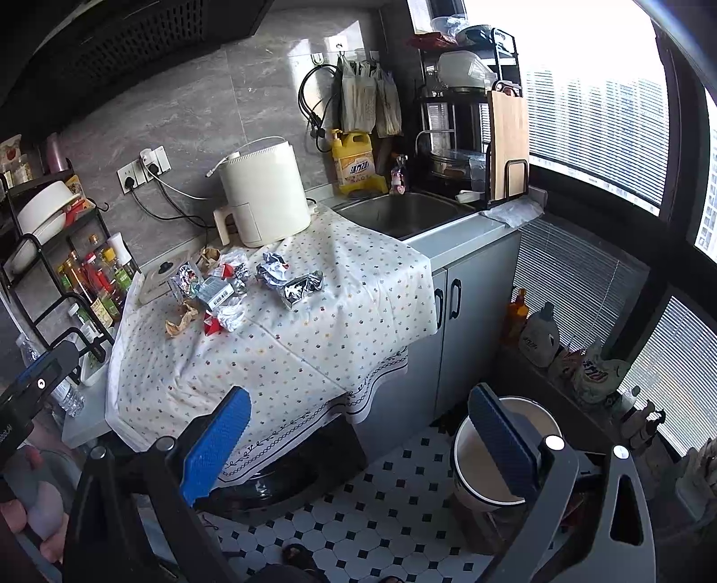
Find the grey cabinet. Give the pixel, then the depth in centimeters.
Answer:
[474, 323], 79.8 centimeters

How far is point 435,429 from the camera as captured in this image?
1151mm

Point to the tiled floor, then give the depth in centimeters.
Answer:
(395,506), 90.5 centimeters

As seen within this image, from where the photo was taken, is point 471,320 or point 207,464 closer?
point 207,464

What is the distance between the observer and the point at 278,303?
1.613 feet

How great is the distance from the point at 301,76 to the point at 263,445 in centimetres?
108.6

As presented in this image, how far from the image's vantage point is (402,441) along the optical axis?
3.470 feet

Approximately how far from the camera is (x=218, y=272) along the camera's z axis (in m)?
0.571

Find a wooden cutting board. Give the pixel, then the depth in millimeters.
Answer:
(508, 143), 547 millimeters

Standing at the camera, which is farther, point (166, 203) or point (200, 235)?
point (200, 235)

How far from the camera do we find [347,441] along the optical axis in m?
0.796

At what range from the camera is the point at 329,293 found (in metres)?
0.484

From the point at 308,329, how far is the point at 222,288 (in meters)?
0.208

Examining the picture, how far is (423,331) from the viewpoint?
594 millimetres

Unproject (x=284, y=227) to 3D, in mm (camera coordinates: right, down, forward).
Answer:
(-192, -210, 684)

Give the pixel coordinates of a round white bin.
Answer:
[484,455]

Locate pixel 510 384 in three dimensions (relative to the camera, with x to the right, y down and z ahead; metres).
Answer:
(0.653, 0.330, 1.024)

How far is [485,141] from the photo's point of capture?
2.640 ft

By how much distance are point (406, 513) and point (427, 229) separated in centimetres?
104.6

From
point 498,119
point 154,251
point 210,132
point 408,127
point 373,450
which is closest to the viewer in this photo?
point 498,119

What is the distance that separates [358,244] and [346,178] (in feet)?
1.383
